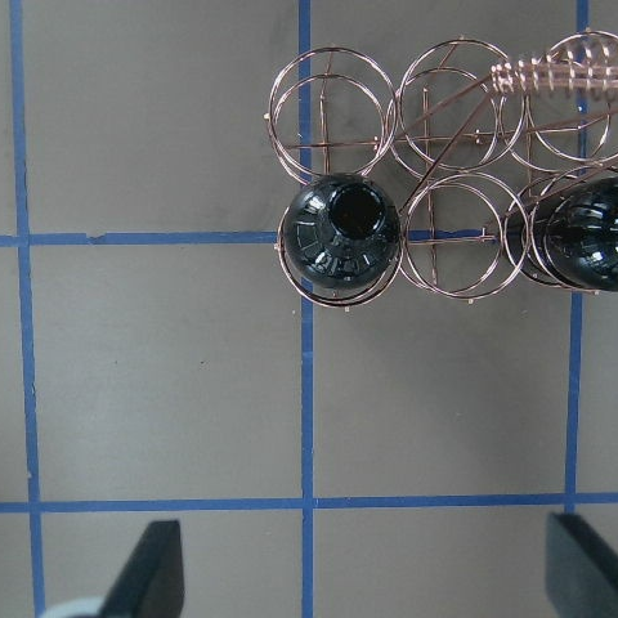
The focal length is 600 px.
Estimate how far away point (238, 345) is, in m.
0.526
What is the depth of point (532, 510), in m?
0.544
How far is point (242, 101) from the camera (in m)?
0.508
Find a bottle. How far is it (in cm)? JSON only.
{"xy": [340, 238], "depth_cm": 26.5}
